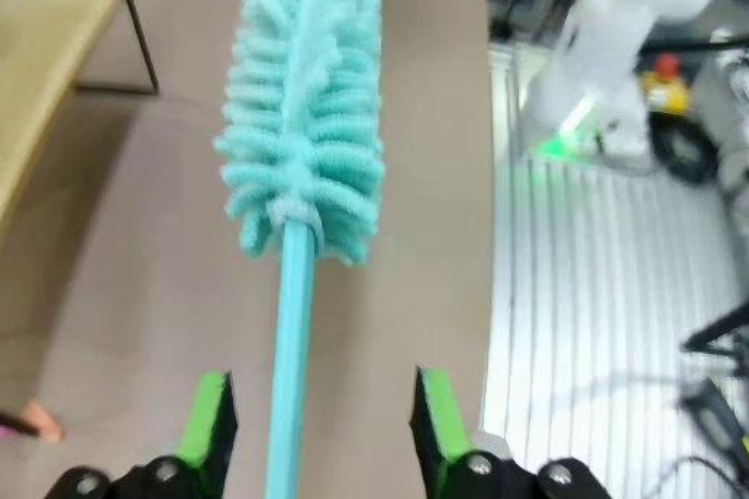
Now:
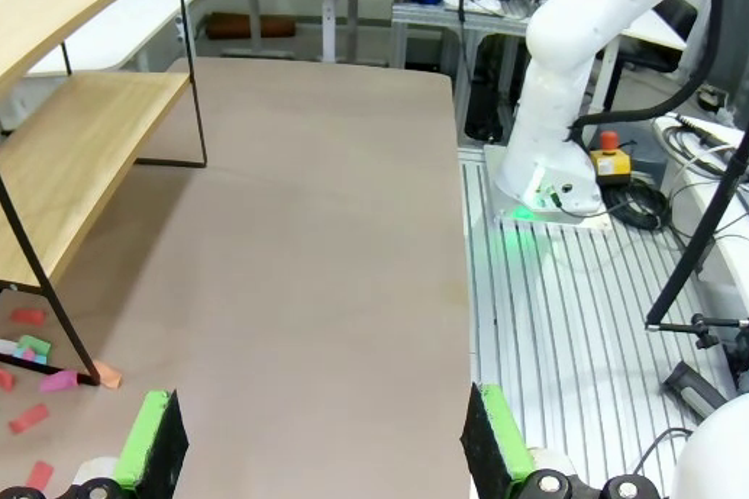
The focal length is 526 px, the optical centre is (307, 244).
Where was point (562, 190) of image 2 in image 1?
[607, 128]
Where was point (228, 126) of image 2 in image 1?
[190, 30]
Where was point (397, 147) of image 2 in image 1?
[413, 69]
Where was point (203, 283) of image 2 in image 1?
[152, 290]
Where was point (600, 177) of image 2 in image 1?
[650, 114]
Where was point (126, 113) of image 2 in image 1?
[31, 71]
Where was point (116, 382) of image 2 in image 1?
[57, 433]
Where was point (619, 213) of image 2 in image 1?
[664, 159]
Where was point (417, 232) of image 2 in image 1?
[432, 214]
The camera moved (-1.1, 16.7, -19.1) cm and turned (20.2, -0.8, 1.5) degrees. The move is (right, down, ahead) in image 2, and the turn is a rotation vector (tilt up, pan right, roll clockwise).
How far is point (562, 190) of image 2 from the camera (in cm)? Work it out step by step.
Same point in image 1: (607, 128)
Lens distortion: too large to triangulate
Depth by eye ≈ 91.5 cm
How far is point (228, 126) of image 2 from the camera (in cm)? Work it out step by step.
Same point in image 1: (190, 30)
Lens distortion: too large to triangulate
Depth by eye ≈ 89.5 cm
